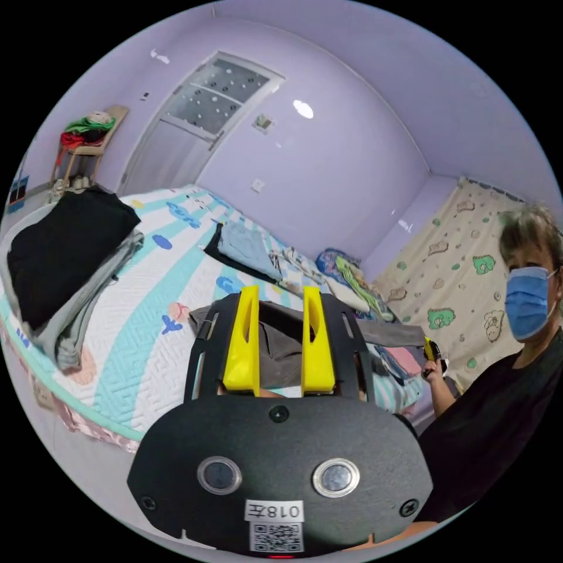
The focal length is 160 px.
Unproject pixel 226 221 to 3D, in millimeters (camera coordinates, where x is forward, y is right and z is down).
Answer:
(1191, -450, -498)

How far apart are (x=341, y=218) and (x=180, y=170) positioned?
2.117 meters

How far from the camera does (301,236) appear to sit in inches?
82.52

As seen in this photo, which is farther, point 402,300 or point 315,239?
point 315,239

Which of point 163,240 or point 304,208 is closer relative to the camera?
point 163,240

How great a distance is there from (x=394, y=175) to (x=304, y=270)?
2260mm

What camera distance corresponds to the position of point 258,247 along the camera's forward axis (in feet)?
3.321

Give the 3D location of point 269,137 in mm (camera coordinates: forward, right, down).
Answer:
(1372, -153, -1628)

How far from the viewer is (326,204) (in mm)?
1912

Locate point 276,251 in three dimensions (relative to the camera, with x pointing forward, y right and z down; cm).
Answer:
(123.2, -5.2, -25.9)

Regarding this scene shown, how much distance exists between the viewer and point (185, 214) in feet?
2.638

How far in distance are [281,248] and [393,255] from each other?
163.5cm

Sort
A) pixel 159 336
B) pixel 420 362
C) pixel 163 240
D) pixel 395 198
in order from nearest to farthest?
pixel 159 336 → pixel 163 240 → pixel 420 362 → pixel 395 198

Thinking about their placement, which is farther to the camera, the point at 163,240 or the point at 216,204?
the point at 216,204

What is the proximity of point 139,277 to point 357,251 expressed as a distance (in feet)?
8.532

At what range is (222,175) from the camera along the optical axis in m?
1.521

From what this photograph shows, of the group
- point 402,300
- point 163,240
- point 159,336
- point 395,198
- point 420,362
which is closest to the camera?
point 159,336

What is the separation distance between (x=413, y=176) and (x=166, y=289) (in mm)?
3310

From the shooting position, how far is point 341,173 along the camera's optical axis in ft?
5.604

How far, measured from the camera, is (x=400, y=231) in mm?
2087

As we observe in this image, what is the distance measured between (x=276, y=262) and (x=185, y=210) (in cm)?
67.5

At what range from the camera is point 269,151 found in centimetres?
146.1

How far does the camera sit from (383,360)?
1131 mm
